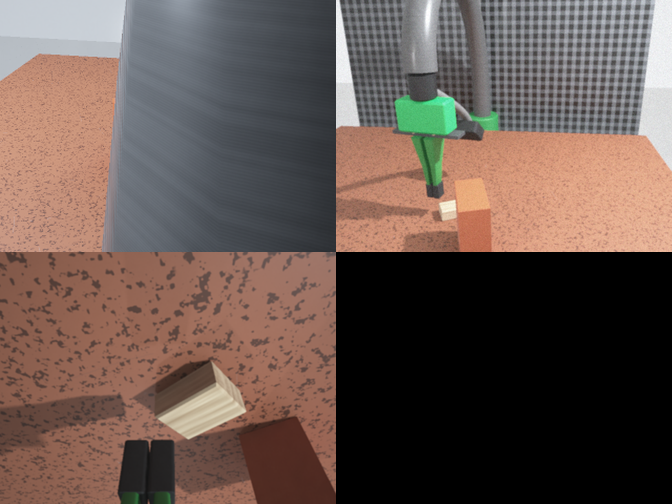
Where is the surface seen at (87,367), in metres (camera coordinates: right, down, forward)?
(-0.041, -0.006, 0.125)

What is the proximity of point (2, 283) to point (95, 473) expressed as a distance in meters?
0.161

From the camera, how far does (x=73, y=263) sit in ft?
0.297

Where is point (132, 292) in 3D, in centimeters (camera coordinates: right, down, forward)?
(-1.4, -3.4, 9.9)

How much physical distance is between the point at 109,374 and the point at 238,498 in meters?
0.208

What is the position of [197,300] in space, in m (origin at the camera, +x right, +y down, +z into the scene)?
(0.012, -0.033, 0.101)

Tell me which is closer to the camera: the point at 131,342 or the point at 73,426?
the point at 131,342

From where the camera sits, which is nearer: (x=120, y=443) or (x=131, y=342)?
(x=131, y=342)

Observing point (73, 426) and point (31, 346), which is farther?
point (73, 426)

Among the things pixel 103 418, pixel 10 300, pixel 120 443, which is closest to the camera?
pixel 10 300

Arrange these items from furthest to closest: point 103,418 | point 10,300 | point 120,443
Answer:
1. point 120,443
2. point 103,418
3. point 10,300

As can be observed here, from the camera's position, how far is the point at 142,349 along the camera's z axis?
118 millimetres

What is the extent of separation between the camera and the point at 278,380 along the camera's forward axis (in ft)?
0.443

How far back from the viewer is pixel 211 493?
0.801 feet

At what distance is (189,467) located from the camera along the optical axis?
0.670 ft

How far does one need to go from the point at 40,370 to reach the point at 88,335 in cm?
3.6

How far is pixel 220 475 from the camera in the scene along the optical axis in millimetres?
216

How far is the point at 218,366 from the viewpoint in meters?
0.127

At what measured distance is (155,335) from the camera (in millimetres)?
113

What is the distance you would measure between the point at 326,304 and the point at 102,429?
143 millimetres

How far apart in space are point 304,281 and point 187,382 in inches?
2.65

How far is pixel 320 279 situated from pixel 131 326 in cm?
8.0

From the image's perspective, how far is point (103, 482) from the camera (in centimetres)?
21.9
